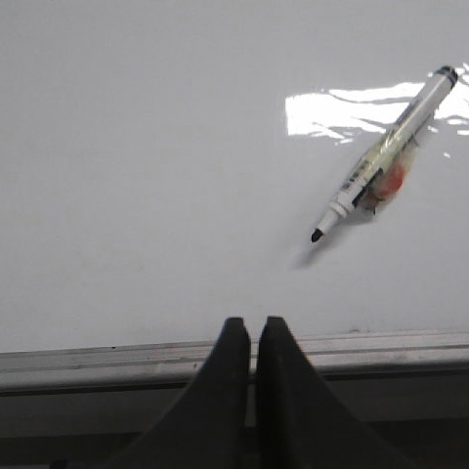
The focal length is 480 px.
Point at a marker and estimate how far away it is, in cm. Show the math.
Location: (374, 163)
Edge pixels: (311, 237), (454, 71)
Size in pixels = √((454 − 311)² + (237 − 71)²) = 219 px
True size ≈ 13.5 cm
Distance from the camera = focal length × true size / size in pixels = 480 × 13.5 / 219 = 29.6 cm
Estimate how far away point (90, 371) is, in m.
0.274
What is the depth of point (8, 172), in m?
0.317
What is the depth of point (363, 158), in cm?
28.8
